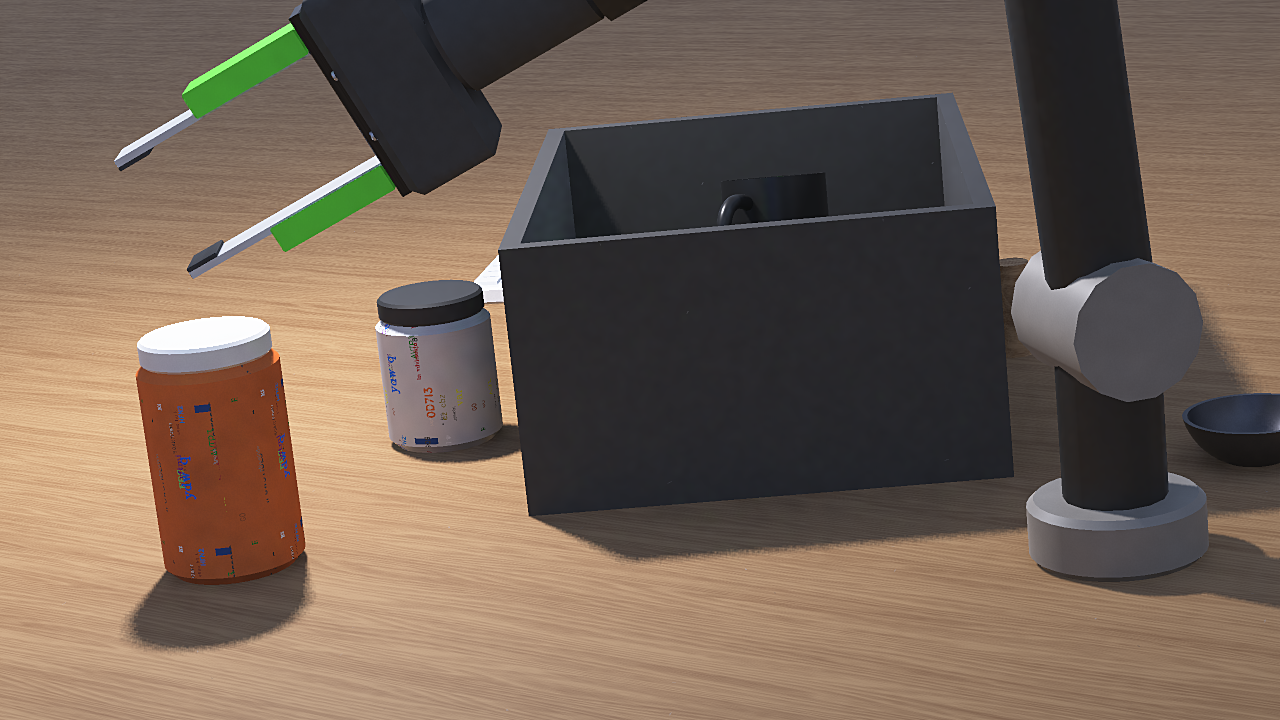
the camera and the jar near (438, 366) more than 110 centimetres apart? Answer yes or no.
=> yes
dist the jar near (438, 366) to pixel (203, 111)?
=> My estimate is 55 centimetres.
Report the depth value at pixel (605, 230).
=> It's about 206 centimetres away.
Please report the distance between the lens and pixel (1188, 385).
=> Close to 184 centimetres.
Camera-to-pixel (203, 111) range?
=> Roughly 132 centimetres.
How far does pixel (714, 359) lie from the point of view of this shot?
=> 168 centimetres or so.
Quick check: how far is pixel (1224, 441) from pixel (714, 359)?
=> The distance is about 31 centimetres.
